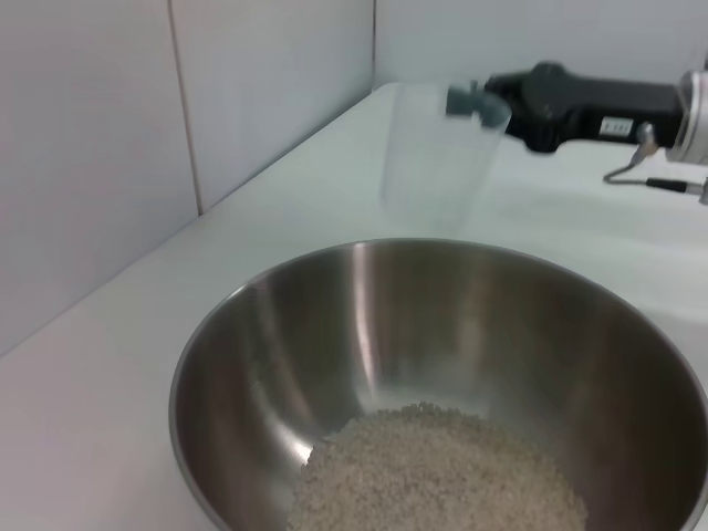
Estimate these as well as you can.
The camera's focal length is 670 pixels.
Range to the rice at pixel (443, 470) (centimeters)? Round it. 35
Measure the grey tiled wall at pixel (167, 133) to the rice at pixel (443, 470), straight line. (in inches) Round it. 13
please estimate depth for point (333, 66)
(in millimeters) 742
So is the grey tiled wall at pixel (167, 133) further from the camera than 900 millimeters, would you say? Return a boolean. False
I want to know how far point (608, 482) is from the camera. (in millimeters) 315
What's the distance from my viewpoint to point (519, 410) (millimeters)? 364
